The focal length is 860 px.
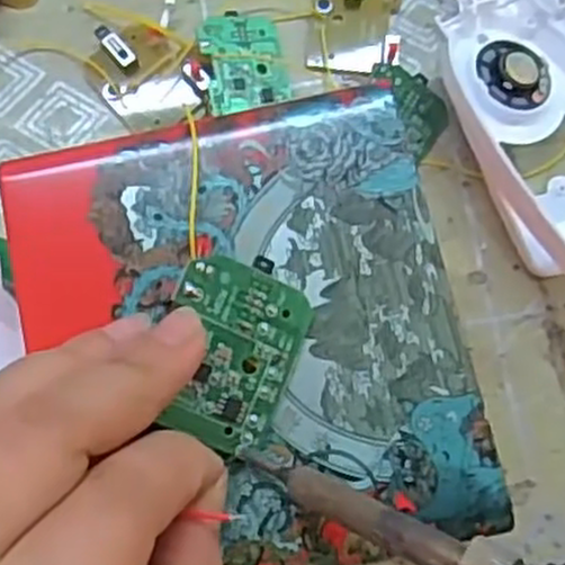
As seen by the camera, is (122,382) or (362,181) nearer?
(122,382)

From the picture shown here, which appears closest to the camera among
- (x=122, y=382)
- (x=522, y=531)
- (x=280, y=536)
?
(x=122, y=382)

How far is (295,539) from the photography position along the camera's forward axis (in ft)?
0.671

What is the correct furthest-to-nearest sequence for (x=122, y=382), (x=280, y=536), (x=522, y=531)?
(x=522, y=531) → (x=280, y=536) → (x=122, y=382)

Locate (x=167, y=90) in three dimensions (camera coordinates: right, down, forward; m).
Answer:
(-0.044, -0.073, 0.319)

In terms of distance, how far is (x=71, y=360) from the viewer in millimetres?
181

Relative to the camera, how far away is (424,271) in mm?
217

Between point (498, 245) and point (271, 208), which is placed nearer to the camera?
point (271, 208)

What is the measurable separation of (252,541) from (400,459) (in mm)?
40

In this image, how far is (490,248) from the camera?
315mm

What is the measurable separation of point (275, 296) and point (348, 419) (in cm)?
3.4

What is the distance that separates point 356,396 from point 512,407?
11.5 centimetres

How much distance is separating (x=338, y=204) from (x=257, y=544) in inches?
3.35

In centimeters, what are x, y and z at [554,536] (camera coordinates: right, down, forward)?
(9.1, 8.5, 29.8)

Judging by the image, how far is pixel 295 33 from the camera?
0.328 m

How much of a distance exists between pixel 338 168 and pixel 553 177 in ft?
0.434

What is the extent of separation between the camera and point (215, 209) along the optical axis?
218mm

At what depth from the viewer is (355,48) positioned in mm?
323

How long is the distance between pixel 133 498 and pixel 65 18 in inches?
8.77

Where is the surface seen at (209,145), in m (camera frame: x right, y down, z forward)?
(-0.019, -0.036, 0.221)

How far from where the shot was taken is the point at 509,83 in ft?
0.977

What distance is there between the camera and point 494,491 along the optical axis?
8.19 inches

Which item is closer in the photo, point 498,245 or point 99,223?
point 99,223
